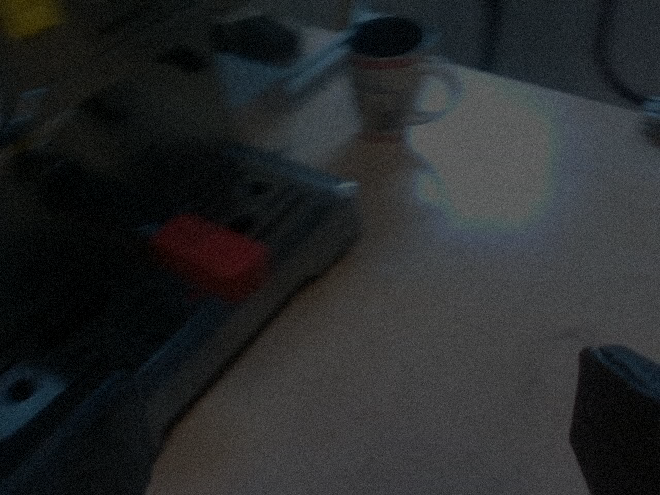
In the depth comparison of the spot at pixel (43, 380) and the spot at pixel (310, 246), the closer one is the spot at pixel (43, 380).
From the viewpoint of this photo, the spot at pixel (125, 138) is 433 millimeters away.
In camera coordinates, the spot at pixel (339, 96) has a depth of 694 millimeters.
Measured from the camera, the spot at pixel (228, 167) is 520 millimeters away.
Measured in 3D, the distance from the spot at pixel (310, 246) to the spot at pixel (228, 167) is 111 millimeters.
